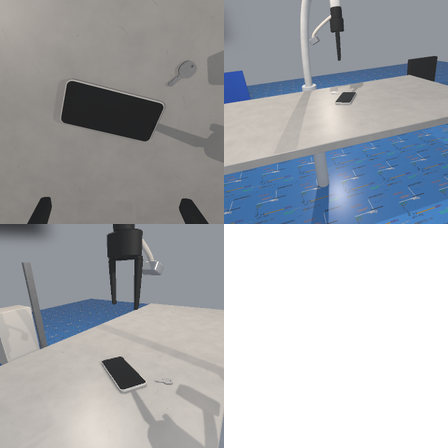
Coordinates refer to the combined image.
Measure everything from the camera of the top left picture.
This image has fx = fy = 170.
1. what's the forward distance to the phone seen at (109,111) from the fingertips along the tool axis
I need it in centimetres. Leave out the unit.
18.1
